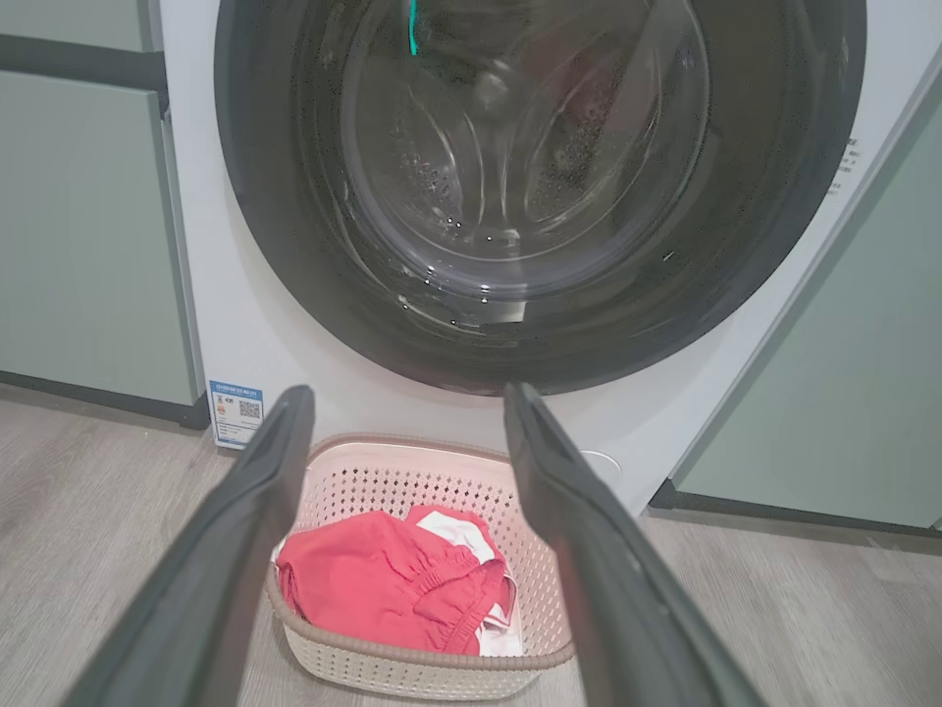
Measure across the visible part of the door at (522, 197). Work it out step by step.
Physical size ≈ 48.8 cm
Edge pixels: (235, 197), (822, 197)
Apparent size = 822 - 235 = 587 px
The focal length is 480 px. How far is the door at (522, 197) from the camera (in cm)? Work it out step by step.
Depth = focal length · physical size / apparent size = 480 · 48.8 / 587 = 39.9 cm
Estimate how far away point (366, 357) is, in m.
0.556
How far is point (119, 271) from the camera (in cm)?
53.7
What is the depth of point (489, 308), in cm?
49.2
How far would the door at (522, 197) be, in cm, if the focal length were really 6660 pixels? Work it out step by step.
Depth = focal length · physical size / apparent size = 6660 · 48.8 / 587 = 553.7 cm
